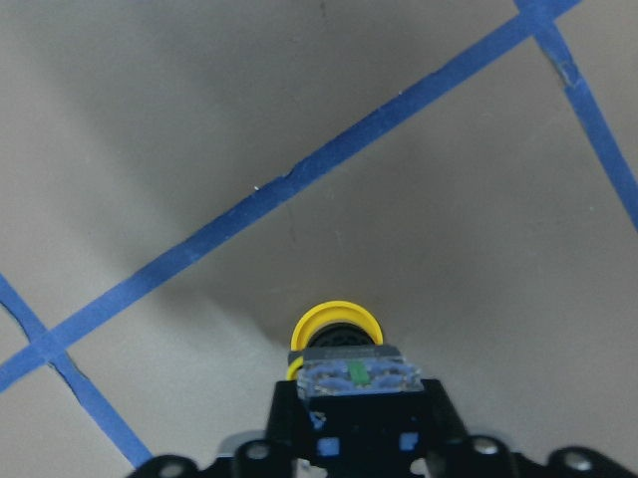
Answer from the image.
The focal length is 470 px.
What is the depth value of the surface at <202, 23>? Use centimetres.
Around 18.0cm
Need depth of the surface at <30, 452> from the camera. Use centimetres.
Around 20.8cm
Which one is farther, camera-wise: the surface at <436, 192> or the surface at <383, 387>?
The surface at <436, 192>
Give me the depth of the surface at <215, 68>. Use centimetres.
Around 18.4cm
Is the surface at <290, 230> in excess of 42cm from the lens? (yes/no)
No
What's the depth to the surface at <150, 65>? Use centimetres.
Around 18.2cm
